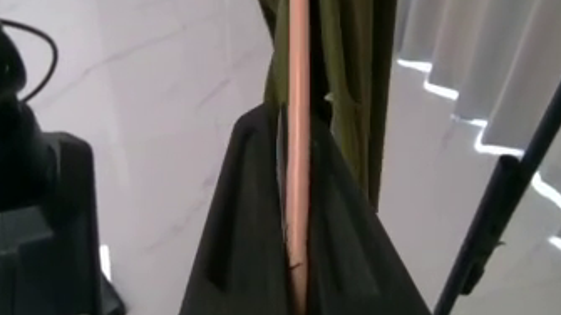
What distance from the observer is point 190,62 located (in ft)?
6.471

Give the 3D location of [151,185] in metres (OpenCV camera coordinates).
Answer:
(-0.380, 0.080, 1.558)

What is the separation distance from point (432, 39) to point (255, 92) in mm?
643

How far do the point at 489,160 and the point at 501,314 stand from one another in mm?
525

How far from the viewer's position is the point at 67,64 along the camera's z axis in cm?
193.4

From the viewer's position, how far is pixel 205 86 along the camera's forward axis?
1.883 metres

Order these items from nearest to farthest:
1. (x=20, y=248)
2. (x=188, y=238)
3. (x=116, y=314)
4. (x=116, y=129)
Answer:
(x=20, y=248) < (x=116, y=314) < (x=188, y=238) < (x=116, y=129)

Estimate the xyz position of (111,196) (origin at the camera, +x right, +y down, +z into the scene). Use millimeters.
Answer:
(-488, 112, 1518)

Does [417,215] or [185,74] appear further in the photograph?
[185,74]

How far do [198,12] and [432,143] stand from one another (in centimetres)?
109.0

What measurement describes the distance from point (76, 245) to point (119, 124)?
4.395 feet

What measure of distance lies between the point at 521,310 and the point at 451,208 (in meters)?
0.328

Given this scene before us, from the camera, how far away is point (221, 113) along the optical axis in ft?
5.864

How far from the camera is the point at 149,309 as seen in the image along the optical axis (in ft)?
4.224

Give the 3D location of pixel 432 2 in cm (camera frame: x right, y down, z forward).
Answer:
(50.6, -52.2, 184.0)

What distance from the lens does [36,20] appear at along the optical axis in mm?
2122

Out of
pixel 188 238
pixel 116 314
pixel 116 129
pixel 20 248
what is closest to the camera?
pixel 20 248

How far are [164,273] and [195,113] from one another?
613mm

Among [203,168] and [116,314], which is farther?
[203,168]

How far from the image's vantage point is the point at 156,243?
4.660 feet

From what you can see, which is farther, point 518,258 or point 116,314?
point 518,258

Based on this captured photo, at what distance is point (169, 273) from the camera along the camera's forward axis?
4.476ft

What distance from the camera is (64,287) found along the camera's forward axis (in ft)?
1.362
